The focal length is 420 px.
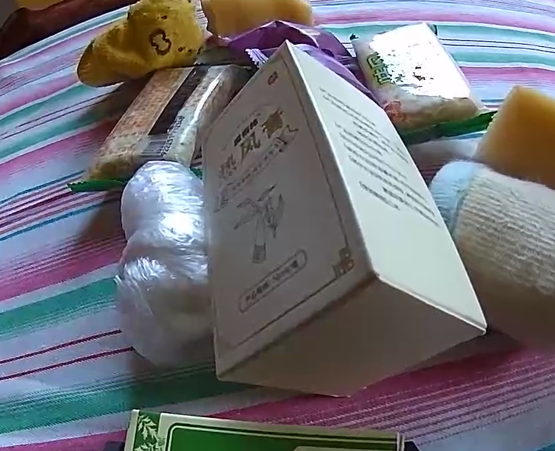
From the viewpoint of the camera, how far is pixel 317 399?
122mm

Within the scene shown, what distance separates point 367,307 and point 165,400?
8.5 centimetres

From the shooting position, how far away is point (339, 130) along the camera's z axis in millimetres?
102

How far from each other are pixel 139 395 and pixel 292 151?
0.308ft

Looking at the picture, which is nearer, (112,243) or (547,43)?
(112,243)

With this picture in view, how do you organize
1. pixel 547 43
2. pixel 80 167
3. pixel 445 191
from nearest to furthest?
pixel 445 191 → pixel 80 167 → pixel 547 43

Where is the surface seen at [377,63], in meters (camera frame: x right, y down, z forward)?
(0.053, -0.091, 0.212)

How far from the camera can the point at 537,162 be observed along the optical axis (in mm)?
127

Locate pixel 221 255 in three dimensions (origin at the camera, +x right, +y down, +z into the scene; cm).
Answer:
(-1.5, 0.8, 11.2)

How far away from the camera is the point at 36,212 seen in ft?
0.630

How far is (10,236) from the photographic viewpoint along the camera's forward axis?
185mm

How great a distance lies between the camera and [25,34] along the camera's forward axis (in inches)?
14.19

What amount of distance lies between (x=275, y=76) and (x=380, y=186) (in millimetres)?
53

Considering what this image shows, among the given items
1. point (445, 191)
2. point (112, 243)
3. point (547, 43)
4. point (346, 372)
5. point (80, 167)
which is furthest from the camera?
point (547, 43)

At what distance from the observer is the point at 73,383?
132mm

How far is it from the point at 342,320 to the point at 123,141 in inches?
5.65

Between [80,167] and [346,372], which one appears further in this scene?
[80,167]

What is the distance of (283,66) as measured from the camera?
0.407 ft

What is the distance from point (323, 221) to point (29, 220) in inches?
6.78

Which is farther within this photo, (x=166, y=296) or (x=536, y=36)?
(x=536, y=36)

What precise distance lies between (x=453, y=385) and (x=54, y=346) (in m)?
0.149

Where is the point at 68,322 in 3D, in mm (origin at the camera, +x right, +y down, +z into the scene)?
(-84, 35, 149)

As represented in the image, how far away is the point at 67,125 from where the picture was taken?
0.782 feet
